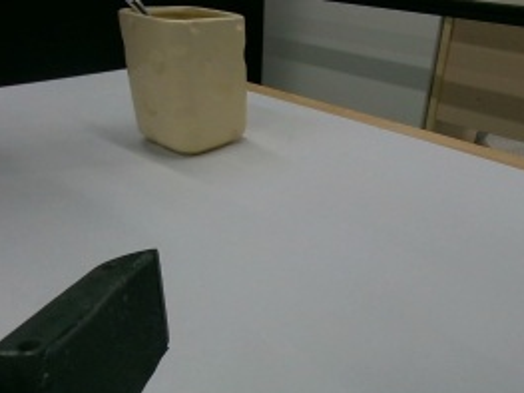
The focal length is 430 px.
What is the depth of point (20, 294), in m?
0.220
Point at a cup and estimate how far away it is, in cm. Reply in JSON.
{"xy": [182, 42], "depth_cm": 32.6}
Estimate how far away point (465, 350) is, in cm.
20.6
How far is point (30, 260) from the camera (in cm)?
24.3
